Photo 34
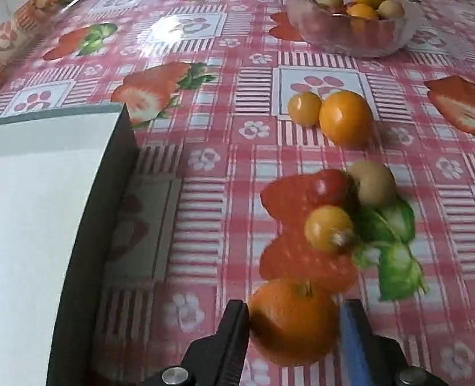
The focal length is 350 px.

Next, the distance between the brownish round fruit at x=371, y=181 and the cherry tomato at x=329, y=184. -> 22 millimetres
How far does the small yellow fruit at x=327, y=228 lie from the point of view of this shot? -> 154 millimetres
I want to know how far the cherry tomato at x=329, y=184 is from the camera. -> 166 millimetres
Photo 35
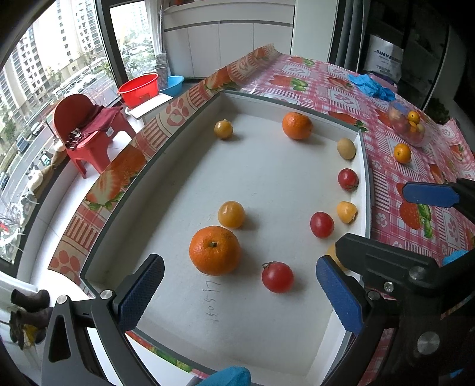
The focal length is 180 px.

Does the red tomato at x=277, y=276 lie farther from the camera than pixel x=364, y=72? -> no
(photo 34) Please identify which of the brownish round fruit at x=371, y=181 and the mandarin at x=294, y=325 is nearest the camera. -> the mandarin
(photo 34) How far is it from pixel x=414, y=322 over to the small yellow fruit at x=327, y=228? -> 61 millimetres
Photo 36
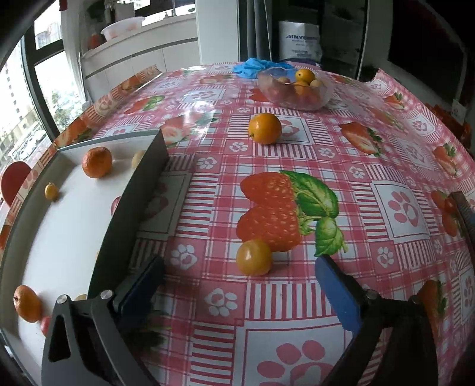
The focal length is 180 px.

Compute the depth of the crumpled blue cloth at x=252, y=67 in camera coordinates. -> 347 millimetres
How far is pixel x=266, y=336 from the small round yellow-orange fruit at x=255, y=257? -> 50 millimetres
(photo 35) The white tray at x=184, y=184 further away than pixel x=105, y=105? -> no
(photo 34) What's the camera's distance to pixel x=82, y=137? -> 214 millimetres
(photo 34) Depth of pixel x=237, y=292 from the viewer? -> 156 millimetres
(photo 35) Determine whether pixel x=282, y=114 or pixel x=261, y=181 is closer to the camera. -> pixel x=261, y=181
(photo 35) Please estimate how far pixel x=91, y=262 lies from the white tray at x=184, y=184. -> 121 millimetres
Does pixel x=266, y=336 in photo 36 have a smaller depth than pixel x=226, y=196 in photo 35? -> yes
